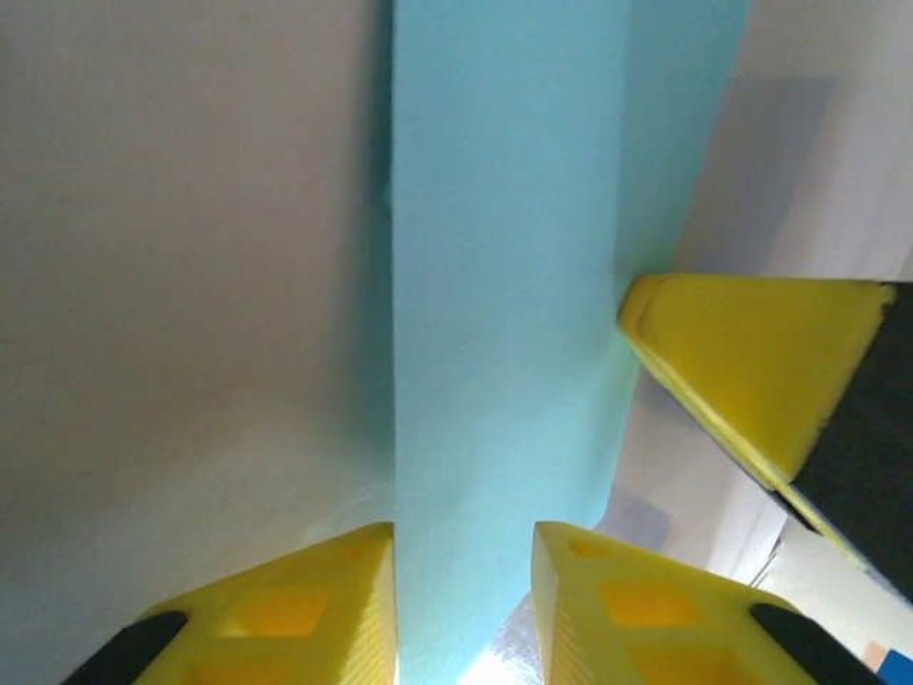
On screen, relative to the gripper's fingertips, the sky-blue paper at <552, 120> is higher.
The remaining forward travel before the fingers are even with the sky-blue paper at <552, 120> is 32 mm.
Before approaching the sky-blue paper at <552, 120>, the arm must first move 14 mm right and 65 mm up.
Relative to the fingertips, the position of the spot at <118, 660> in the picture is lower.
